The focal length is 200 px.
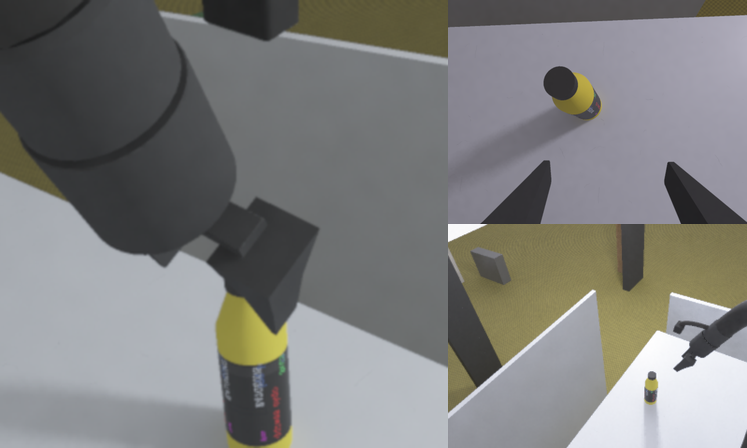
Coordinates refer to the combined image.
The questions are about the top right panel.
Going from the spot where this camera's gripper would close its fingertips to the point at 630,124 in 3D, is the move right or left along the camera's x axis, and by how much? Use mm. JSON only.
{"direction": "right", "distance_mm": 46}

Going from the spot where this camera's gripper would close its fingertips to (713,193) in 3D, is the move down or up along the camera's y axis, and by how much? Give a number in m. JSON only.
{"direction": "down", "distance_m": 0.081}

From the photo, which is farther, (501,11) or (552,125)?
(501,11)

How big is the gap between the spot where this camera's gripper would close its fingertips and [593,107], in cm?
14.1

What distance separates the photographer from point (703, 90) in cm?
30.8

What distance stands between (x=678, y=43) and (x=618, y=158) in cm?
20.9

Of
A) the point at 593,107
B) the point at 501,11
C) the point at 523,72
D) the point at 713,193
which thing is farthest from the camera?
the point at 501,11

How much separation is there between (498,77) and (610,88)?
202mm

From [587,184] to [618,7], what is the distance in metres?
0.803

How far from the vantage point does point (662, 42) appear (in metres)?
0.325

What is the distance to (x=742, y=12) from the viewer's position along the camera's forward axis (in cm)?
112.3

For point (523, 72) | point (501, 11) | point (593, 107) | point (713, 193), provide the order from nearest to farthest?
point (593, 107) → point (713, 193) → point (523, 72) → point (501, 11)

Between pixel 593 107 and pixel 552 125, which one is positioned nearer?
pixel 593 107

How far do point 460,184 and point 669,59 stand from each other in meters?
0.409

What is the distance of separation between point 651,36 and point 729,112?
0.170 meters

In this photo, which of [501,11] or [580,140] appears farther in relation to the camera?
[501,11]

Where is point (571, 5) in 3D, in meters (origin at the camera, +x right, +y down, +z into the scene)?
(-0.113, -0.464, 0.866)

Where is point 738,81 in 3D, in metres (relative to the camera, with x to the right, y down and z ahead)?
(0.215, -0.047, 0.303)

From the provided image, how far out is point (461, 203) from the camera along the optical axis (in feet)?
1.104

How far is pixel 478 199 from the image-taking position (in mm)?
333

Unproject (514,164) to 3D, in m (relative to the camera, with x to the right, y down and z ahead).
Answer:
(-0.139, 0.088, 0.333)

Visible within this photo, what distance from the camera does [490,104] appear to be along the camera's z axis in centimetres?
35.2

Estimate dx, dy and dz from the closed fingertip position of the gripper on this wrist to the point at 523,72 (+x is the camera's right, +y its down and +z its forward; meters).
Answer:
(-0.138, -0.108, 0.227)

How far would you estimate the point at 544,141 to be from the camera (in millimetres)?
331

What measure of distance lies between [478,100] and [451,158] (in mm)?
111

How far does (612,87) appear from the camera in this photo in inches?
12.87

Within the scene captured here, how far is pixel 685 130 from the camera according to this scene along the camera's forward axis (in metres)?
0.304
